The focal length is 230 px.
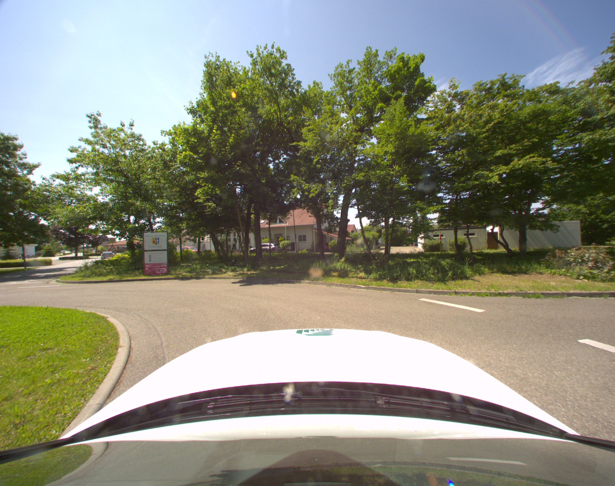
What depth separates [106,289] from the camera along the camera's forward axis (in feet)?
31.8

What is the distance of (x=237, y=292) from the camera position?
8.00 m

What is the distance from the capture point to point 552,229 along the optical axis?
1877cm

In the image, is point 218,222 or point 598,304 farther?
point 218,222

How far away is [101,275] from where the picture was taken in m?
14.3

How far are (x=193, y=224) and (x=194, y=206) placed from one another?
59.4 inches

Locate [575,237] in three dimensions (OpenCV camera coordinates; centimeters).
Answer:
(2361, -38, 2065)

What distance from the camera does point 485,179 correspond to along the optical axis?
918 centimetres

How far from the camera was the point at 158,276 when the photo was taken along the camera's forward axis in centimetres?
1289

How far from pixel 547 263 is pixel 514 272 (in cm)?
128

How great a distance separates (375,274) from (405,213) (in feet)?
9.67

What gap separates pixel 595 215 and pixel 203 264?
123 feet

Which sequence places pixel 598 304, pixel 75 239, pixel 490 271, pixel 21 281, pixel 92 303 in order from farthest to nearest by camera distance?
pixel 75 239, pixel 21 281, pixel 490 271, pixel 92 303, pixel 598 304

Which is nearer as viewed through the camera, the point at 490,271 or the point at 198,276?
the point at 490,271

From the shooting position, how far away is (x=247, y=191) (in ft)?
41.3

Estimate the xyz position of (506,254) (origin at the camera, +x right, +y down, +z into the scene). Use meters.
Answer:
(11.02, 0.72, 13.04)

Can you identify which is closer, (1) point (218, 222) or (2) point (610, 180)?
(2) point (610, 180)

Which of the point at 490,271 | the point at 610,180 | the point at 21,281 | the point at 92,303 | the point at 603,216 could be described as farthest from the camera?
the point at 603,216

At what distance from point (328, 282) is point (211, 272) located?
814 cm

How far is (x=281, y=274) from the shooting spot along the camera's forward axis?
38.8ft

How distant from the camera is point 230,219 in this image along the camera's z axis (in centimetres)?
1736

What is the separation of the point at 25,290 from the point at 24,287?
7.11 ft

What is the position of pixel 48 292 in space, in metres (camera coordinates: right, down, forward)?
(-10.57, 2.02, 9.24)
